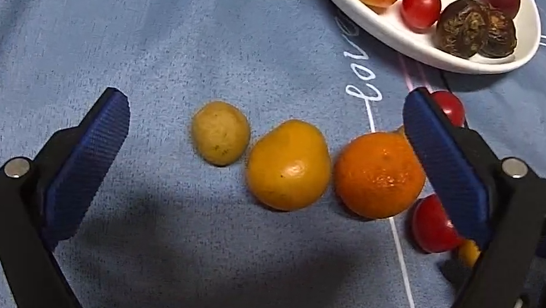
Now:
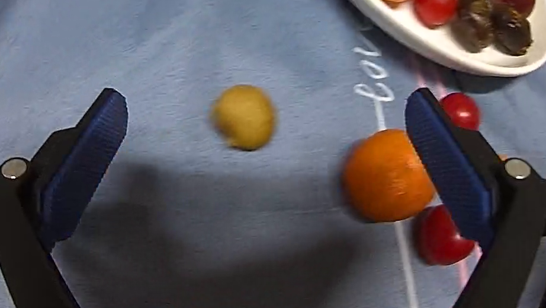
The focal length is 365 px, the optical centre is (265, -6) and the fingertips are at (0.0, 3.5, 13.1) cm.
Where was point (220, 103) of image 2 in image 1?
[218, 105]
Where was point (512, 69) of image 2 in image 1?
[498, 66]
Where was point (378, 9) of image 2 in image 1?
[366, 15]
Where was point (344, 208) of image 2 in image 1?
[339, 206]
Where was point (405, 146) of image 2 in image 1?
[397, 143]
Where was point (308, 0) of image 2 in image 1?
[299, 9]
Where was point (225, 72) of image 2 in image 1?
[222, 77]
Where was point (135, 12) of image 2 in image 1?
[137, 23]
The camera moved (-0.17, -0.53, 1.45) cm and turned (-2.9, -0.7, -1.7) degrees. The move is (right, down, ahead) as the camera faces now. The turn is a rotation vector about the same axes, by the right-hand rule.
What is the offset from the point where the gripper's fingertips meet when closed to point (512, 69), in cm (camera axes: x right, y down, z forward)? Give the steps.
Match in image 1: (498, 66)
Lens distortion: large, but it mostly cancels out here
With the camera's turn undone = (498, 66) rotated by (2.9, 0.7, 1.7) degrees = (500, 54)
Parallax in y = 54 - 69 = -15 px
Pixels from centre = 54 - (-6) = 60 px
Depth = (focal length * move down - pixels from centre * move ahead) / parallax = (365 * (-0.53) - 60 * 1.45) / (-15) = (-193.45 - 87) / (-15) = -280.45 / (-15) = 18.7 cm
Right of the camera: about 15.5 cm
Down from the camera: about 4.7 cm
Offset = (right, down, depth) - fingertips = (15.5, 4.7, 18.7) - (0.0, 3.5, 13.1) = (15.5, 1.2, 5.6) cm
If I closed now, would that point be between the fingertips? no
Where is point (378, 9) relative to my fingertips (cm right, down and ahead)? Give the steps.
Match in image 1: (366, 15)
Lens distortion: too large to triangulate
Depth: about 19.2 cm
Right of the camera: about 6.2 cm
Down from the camera: about 0.8 cm
Offset = (right, down, depth) - fingertips = (6.2, 0.8, 19.2) - (0.0, 3.5, 13.1) = (6.2, -2.7, 6.1) cm
If I closed now, would that point be between the fingertips? no
